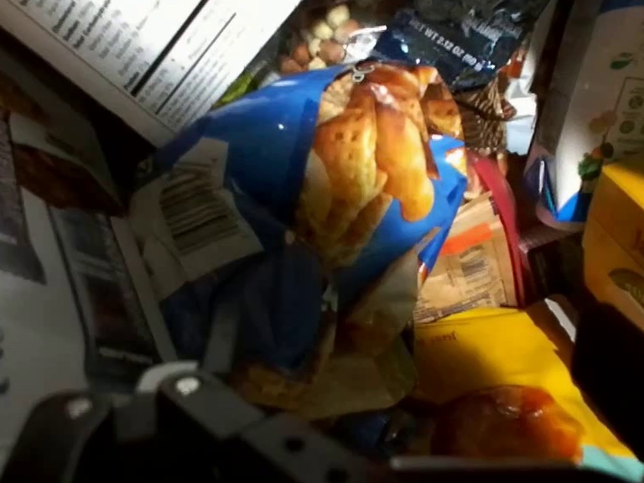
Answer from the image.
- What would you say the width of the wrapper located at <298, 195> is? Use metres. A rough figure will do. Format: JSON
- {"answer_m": 0.12}
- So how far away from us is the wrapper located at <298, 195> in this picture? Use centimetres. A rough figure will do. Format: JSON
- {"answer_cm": 21}
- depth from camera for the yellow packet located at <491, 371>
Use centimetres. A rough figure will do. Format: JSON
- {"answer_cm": 28}
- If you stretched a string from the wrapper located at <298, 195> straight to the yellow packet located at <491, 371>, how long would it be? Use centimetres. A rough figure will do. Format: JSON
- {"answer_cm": 14}
